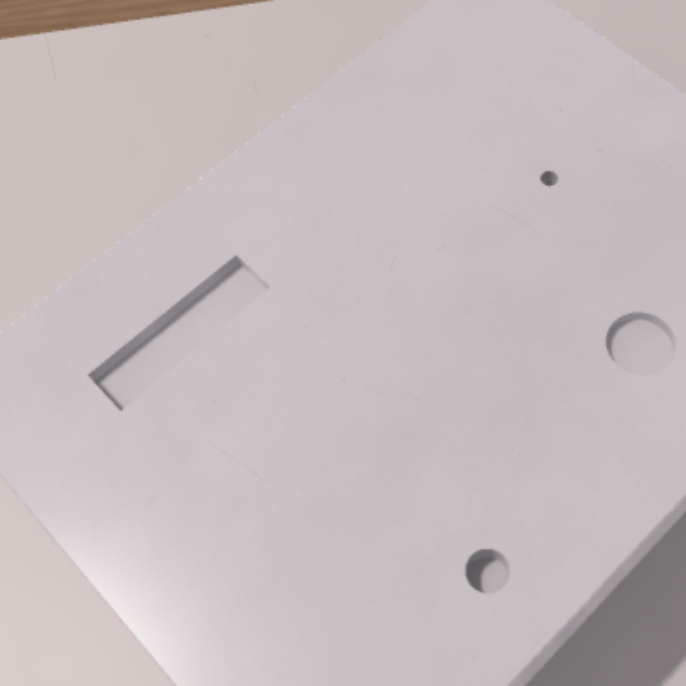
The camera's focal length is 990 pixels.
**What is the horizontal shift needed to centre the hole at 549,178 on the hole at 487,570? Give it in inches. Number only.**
4.4

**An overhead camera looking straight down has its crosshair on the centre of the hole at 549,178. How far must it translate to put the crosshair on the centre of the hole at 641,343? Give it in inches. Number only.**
2.2

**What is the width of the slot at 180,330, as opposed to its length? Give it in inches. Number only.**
0.6

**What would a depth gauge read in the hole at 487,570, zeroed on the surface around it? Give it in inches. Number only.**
0.3

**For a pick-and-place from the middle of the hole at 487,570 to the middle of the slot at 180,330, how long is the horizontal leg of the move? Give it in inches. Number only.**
4.0

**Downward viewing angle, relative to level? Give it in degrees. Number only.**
64

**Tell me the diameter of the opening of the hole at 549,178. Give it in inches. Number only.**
0.2

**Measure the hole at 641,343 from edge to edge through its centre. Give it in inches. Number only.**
0.7

